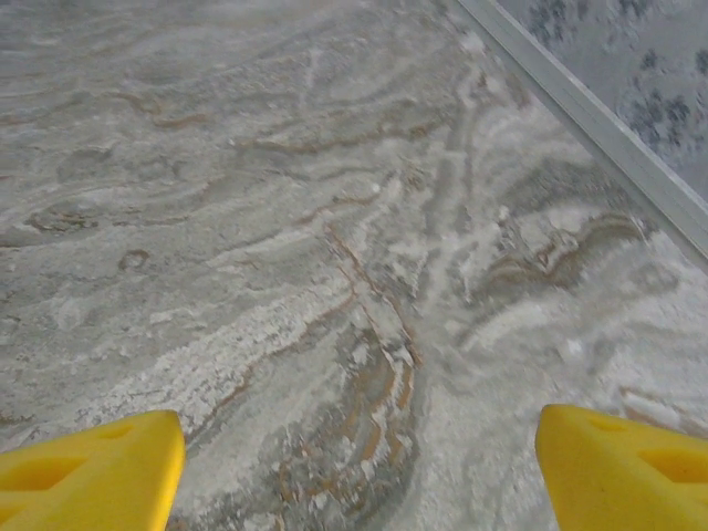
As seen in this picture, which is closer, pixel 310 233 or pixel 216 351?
pixel 216 351

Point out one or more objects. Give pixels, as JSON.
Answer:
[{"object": "frame rail", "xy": [586, 117]}]

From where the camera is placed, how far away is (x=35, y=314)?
0.198m

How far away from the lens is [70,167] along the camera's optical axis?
239 millimetres

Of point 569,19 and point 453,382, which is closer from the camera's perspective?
point 453,382

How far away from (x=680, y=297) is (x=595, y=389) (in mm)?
59

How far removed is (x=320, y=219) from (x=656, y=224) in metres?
0.158

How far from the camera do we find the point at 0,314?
7.83 inches

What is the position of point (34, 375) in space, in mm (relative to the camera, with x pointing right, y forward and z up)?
(-138, 184, -47)

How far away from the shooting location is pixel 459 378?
172 mm

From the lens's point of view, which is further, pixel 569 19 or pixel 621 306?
pixel 569 19

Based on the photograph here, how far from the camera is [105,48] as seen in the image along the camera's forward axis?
0.944ft

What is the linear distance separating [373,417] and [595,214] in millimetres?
140

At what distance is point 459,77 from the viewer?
252 millimetres

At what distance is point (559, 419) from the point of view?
3.34 inches

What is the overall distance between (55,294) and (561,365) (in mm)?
227

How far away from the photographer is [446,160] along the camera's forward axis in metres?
0.224

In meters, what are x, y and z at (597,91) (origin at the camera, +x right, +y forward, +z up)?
(0.163, 0.288, 0.118)
